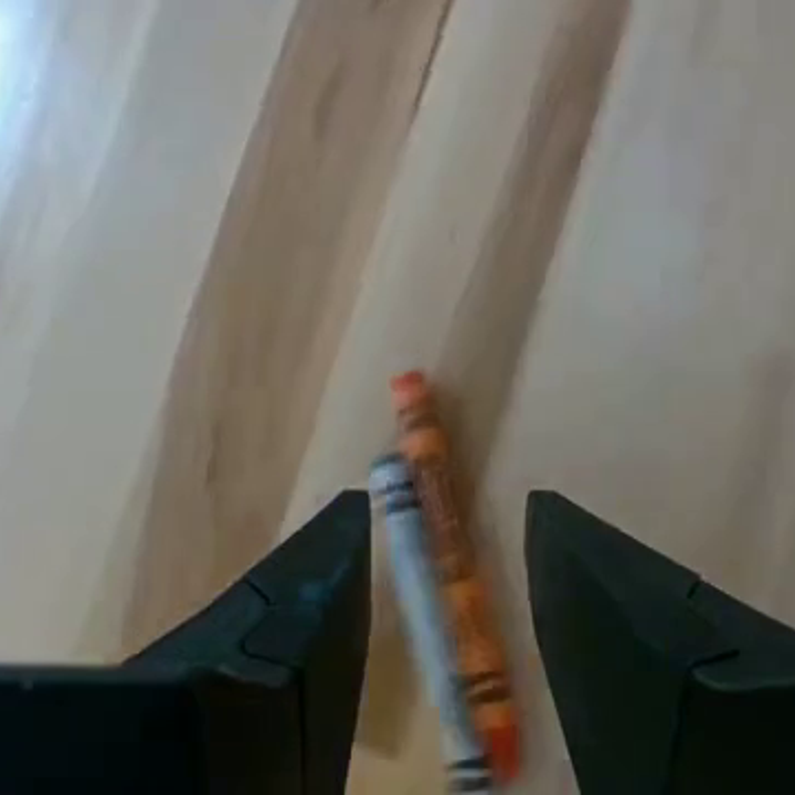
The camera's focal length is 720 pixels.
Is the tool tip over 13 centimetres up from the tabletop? no
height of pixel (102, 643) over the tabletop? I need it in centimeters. It's 0.0 centimetres up.
